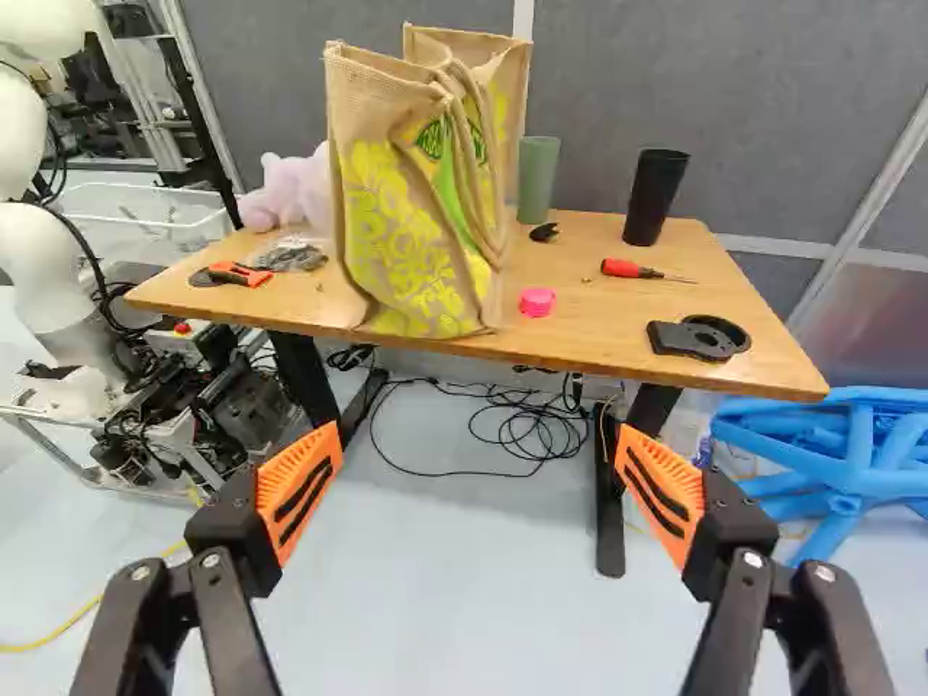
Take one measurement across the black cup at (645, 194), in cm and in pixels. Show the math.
Physical size ≈ 7.4 cm
Endpoints: (632, 190), (669, 202)
Size in pixels = √((669 - 632)² + (202 - 190)²) = 39 px
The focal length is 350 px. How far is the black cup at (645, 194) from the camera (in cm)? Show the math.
Depth = focal length × physical size / size in pixels = 350 × 7.4 / 39 = 66.4 cm
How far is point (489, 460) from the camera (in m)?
1.074
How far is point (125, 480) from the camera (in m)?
0.931
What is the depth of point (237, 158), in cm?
100.1
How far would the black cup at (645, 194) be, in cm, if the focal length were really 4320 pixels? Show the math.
Depth = focal length × physical size / size in pixels = 4320 × 7.4 / 39 = 819.7 cm
